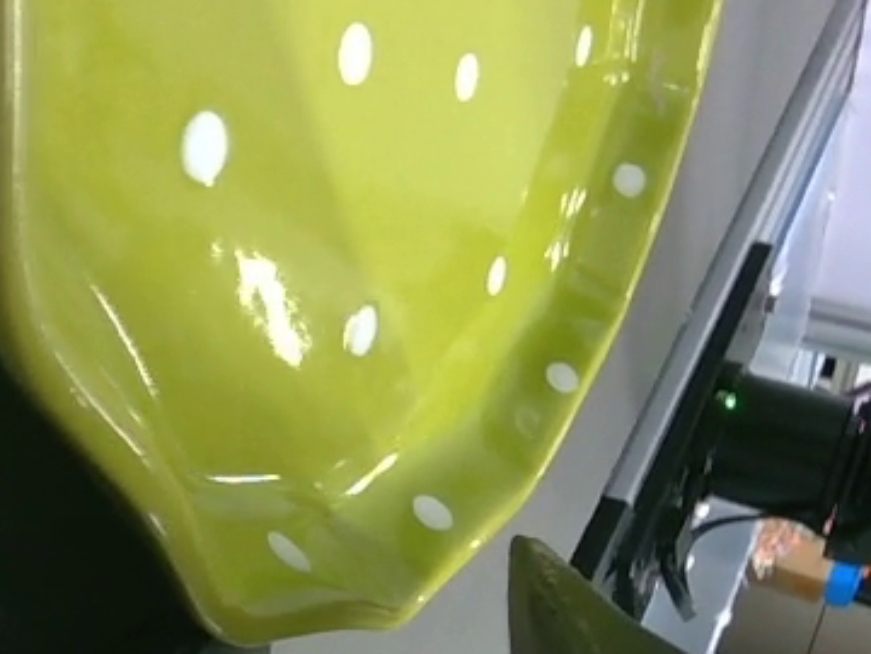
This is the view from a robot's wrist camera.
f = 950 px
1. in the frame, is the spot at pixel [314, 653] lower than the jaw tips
Yes.
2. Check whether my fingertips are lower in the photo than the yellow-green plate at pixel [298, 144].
Yes.
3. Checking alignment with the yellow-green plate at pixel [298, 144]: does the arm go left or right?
Left.
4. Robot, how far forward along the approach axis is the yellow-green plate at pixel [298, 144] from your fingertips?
0.027 m.
